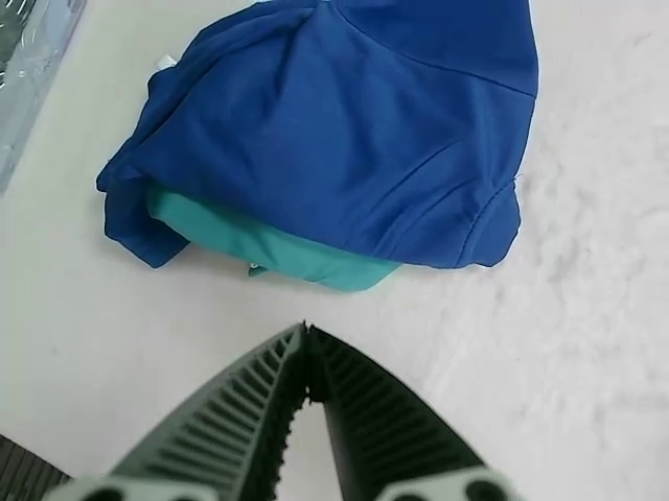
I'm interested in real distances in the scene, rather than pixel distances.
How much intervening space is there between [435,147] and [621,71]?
5.02 inches

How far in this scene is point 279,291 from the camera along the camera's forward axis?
1.017ft

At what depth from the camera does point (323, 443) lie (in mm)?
288

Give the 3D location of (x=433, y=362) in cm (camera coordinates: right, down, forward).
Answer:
(5.8, 6.7, 28.2)

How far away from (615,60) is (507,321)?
0.170 metres

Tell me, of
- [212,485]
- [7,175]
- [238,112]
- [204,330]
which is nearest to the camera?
[212,485]

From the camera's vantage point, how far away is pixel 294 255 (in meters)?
0.274

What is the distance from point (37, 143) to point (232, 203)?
0.223 meters

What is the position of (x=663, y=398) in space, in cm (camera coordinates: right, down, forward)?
(17.5, 7.9, 25.2)

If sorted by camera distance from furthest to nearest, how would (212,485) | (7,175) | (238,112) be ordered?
1. (7,175)
2. (238,112)
3. (212,485)

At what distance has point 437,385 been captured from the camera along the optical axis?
0.279 m

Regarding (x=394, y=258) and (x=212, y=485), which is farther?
(x=394, y=258)

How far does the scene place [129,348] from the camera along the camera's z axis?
32.8 centimetres

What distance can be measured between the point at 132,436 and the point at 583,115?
353 millimetres

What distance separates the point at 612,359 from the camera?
0.261m

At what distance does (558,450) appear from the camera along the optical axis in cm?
26.0

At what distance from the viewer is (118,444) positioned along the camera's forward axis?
1.048 ft

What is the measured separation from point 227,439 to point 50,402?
316mm

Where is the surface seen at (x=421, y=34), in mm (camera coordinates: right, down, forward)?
(49, -123, 270)

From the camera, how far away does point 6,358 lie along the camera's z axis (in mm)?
350

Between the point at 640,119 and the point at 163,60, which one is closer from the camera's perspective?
the point at 640,119

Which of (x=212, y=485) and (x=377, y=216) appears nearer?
(x=212, y=485)

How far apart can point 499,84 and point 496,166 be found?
0.047 metres
